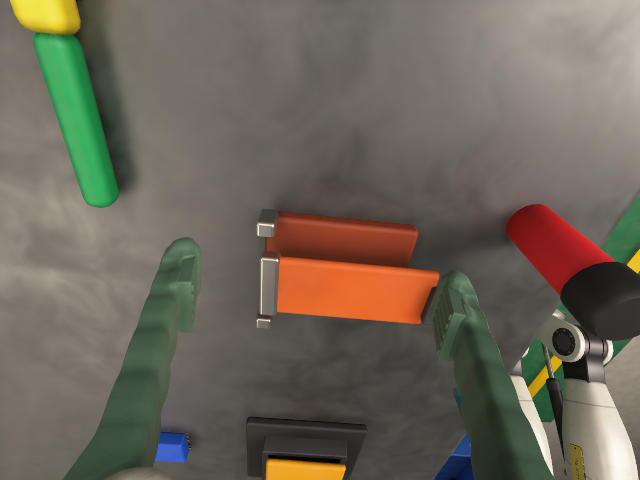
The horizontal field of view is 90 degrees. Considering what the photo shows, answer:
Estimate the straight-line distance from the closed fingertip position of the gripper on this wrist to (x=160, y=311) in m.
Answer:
0.084

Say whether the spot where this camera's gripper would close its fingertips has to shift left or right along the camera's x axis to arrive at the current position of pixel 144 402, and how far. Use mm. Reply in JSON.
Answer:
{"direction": "left", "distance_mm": 44}

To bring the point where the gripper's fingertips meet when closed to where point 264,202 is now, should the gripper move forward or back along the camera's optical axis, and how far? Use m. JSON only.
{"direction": "forward", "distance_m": 0.075}

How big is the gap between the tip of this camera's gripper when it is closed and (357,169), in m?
0.099

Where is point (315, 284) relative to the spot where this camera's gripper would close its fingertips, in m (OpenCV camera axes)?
(-0.004, 0.012, 0.072)

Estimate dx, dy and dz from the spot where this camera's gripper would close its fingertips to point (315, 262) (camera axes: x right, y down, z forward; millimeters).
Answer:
(-3, -5, 63)

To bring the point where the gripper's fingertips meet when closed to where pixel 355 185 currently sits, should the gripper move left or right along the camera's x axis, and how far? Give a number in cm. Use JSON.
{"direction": "right", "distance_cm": 2.7}

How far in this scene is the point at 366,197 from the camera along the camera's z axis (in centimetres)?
24.8

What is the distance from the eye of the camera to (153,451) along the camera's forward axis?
3.25 inches

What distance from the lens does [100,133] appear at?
0.700 ft

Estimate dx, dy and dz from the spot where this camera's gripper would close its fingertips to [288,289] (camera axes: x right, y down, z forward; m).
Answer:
(-0.025, 0.017, 0.076)

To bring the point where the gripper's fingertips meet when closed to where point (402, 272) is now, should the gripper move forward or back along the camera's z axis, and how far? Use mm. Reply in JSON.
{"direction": "forward", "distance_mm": 67}

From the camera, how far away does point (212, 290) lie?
0.991 ft

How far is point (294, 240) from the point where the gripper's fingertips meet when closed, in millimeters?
83

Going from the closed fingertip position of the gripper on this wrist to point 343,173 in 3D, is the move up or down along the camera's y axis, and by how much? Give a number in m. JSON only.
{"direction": "up", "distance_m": 0.071}

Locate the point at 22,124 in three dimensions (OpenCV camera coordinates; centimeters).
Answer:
(-20.3, -7.9, 22.0)

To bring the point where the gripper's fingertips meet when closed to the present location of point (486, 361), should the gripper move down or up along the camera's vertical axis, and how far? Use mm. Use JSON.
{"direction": "down", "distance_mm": 21}

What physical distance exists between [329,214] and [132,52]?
0.541 ft

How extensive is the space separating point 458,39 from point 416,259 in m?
0.162

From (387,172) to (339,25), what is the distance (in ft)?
0.320
